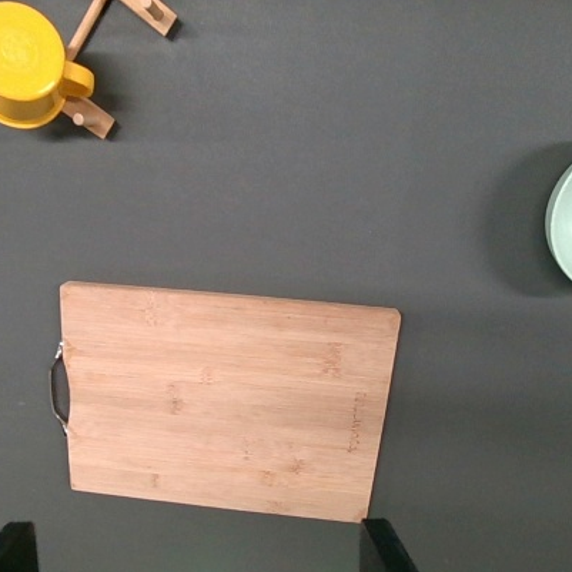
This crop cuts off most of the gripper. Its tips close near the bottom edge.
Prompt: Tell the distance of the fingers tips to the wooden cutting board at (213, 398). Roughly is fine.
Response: 0.40 metres

